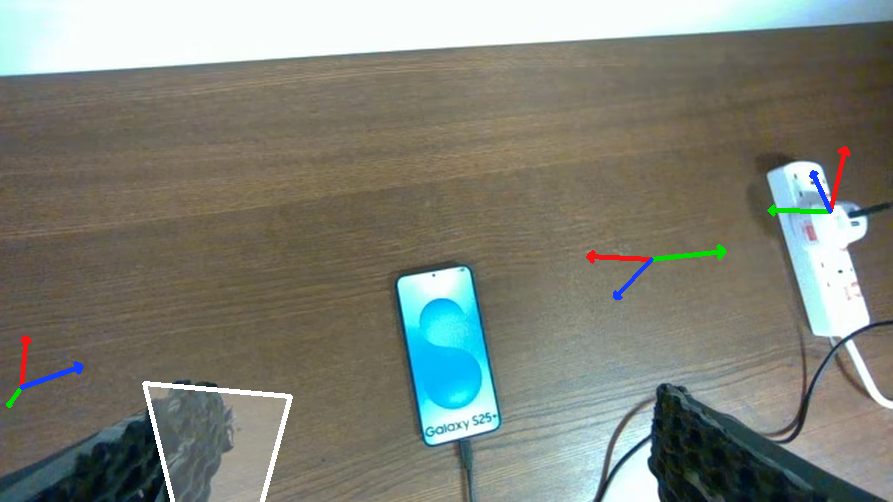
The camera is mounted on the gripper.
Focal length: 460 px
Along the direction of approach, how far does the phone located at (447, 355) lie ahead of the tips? 268 mm
